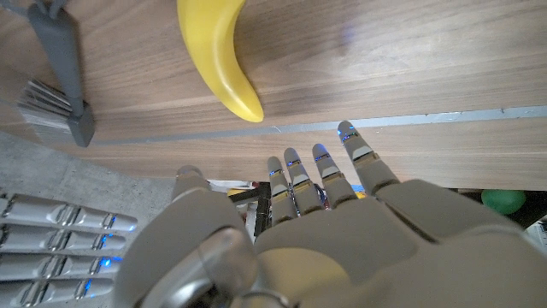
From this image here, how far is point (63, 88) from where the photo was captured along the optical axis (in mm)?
224

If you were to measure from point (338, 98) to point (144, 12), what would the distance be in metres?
0.189

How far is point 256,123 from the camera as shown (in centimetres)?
27.6

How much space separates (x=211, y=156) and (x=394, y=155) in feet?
1.152

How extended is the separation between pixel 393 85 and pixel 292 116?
0.113 meters

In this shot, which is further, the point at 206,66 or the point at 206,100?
the point at 206,100

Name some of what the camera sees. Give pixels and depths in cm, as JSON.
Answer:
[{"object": "banana", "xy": [217, 59], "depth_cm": 15.1}]

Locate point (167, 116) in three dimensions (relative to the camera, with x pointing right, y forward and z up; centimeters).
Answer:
(-16.5, 29.0, 6.6)

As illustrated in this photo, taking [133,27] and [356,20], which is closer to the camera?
[356,20]

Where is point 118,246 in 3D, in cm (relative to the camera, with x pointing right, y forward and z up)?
(-18.0, 21.8, -8.8)

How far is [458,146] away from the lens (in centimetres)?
26.4

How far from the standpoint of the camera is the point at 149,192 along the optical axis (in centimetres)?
79.2

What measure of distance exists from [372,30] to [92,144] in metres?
0.584

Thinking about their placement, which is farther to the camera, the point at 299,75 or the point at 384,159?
the point at 384,159

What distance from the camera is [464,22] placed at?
0.130 meters

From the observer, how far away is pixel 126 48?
0.185 meters

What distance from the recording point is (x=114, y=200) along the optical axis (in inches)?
26.39

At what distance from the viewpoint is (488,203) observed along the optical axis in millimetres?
504
